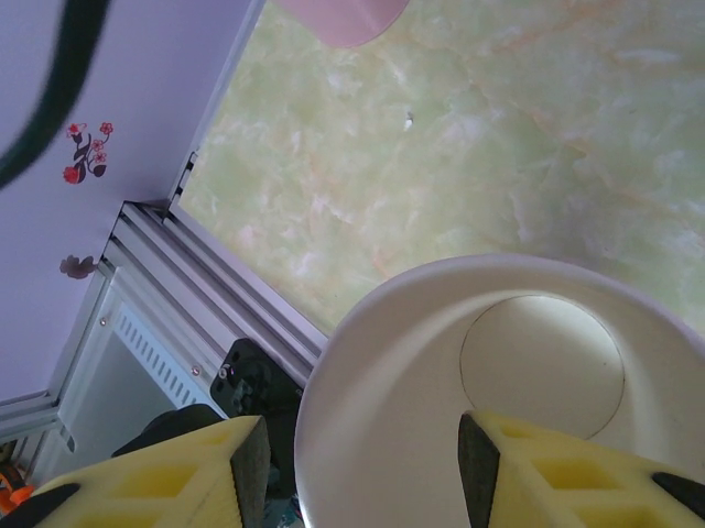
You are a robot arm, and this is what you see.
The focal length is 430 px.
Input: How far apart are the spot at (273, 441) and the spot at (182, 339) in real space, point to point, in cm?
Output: roughly 17.2 cm
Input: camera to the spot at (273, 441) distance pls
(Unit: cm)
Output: roughly 31.2 cm
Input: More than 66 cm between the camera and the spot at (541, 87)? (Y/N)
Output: N
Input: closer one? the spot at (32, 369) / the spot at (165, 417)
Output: the spot at (165, 417)
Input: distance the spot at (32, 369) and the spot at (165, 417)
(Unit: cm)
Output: roughly 37.3 cm
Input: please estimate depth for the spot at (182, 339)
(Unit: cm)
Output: roughly 42.8 cm
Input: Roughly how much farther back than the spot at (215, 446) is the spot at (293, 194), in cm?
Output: roughly 28.9 cm
